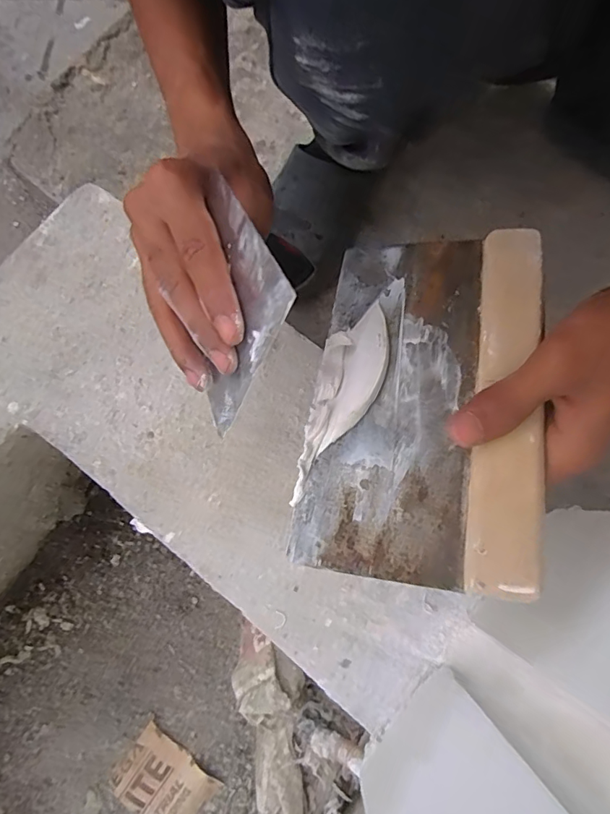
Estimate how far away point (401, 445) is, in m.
0.25
